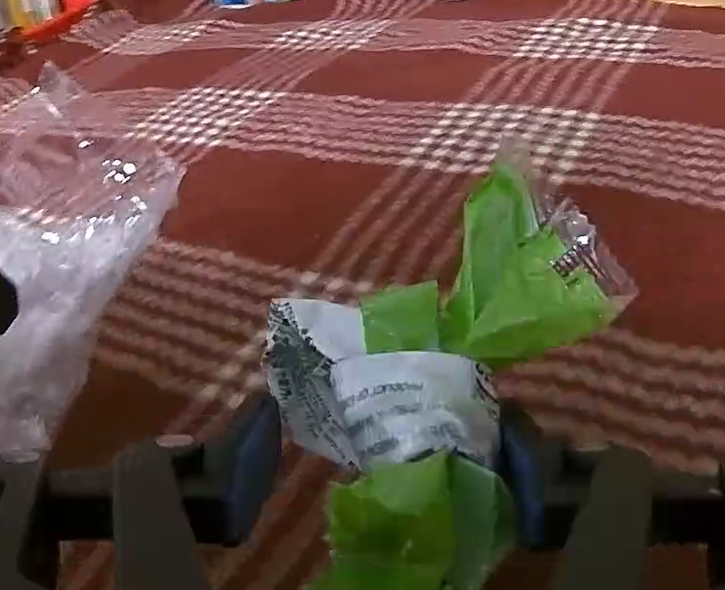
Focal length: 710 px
How far away does the surface at (382, 185) sit from the point where this was shot? Tell me briefly.
The camera is 13.4 inches from the surface at (382, 185).
Of the surface at (675, 97) and the surface at (712, 404), which lies nearer to the camera? Tell me briefly.
Closer: the surface at (712, 404)
How far apart, point to point, are the surface at (31, 276) and the surface at (264, 262)? Tell me briefly.
Roughly 5.3 inches in a straight line.
Depth of the surface at (264, 262) from the viewer? Tell me briefly.
Maybe 12.1 inches.
How far from the camera would you say the surface at (171, 388) is? Tell me briefly.
Somewhere near 10.0 inches.
Looking at this photo, would you say the surface at (508, 97) is nearer to the camera than the surface at (31, 276)?
No
I'm wondering how far the surface at (508, 97) is from the surface at (712, 404). Tell me briefly.
Close to 9.7 inches.
